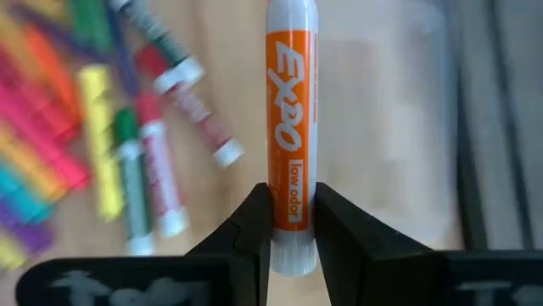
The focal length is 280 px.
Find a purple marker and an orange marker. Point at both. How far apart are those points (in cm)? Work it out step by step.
Purple marker: pixel (35, 235), depth ≈ 21.0 cm
Orange marker: pixel (63, 84), depth ≈ 21.4 cm
Gap in the image plane ≈ 11.8 cm
Depth gap = 21.4 - 21.0 = 0.4 cm
Distance = sqrt(gap in the image plane^2 + depth gap^2) = sqrt(11.8^2 + 0.4^2) = 11.8 cm
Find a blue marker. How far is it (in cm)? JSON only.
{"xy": [29, 208], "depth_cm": 20.8}
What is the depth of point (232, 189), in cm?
24.8
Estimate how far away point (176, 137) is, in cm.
24.1
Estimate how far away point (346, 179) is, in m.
0.266
